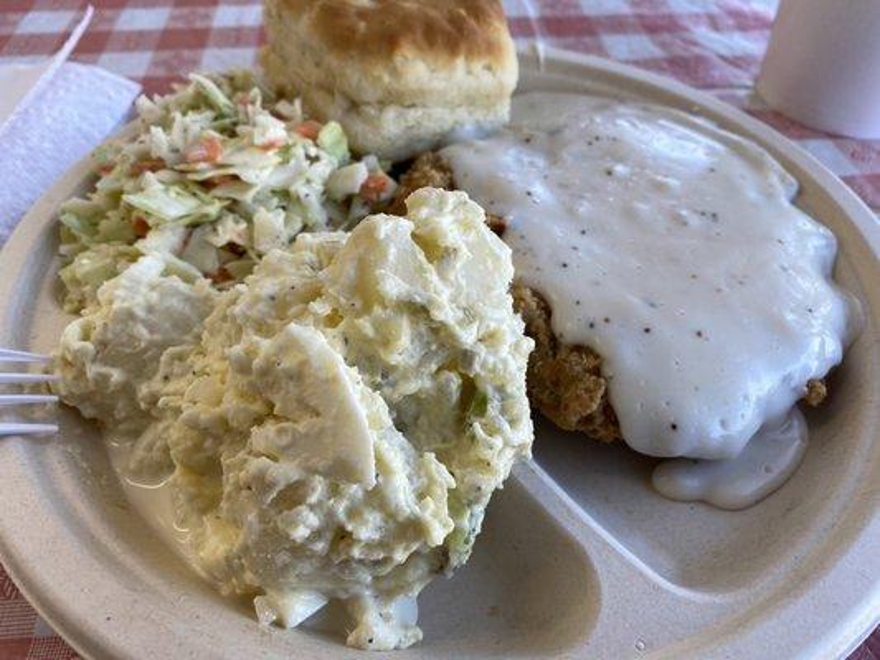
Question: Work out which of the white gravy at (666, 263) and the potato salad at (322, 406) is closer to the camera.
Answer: potato salad

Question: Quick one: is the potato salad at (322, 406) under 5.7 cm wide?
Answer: No

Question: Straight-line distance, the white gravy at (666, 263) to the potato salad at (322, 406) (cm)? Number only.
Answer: 10.7

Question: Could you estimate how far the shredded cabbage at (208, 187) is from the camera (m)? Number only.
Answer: 0.327

